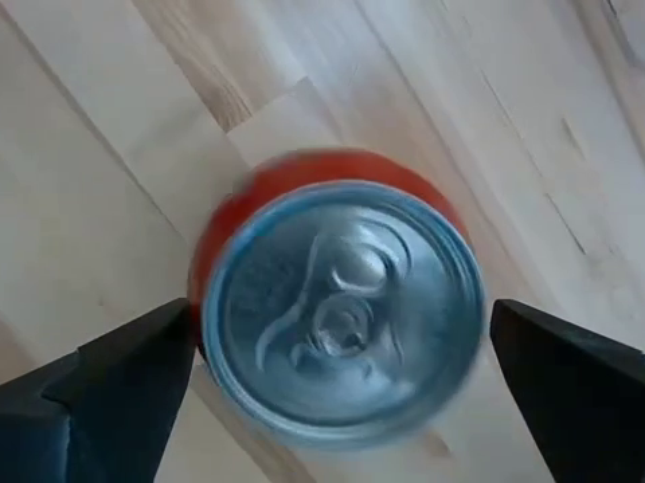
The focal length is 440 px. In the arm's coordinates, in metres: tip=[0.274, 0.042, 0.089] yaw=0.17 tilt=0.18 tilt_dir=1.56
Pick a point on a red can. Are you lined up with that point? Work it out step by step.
Red can: at (329, 302)
Going straight down, the gripper lands at: (345, 320)
Gap right in the picture: about -0.005 m
Gap up in the picture: about 0.008 m
Picture right, in the arm's axes = (cos(yaw), sin(yaw)) = (cos(0.17), sin(0.17)) = (0.986, 0.169)
Picture up, in the arm's axes = (-sin(yaw), cos(yaw)) = (-0.169, 0.986)
Move = gap right * picture right + gap up * picture up = -0.005 * (0.986, 0.169) + 0.008 * (-0.169, 0.986) = (-0.006, 0.007) m
Goal = tip + move = (0.274, 0.042) + (-0.006, 0.007) = (0.268, 0.049) m
Length of the move = sqrt((-0.006)^2 + 0.007^2) = 0.009 m
Lined up (within 0.02 m)? 0.009 < 0.02, so yes
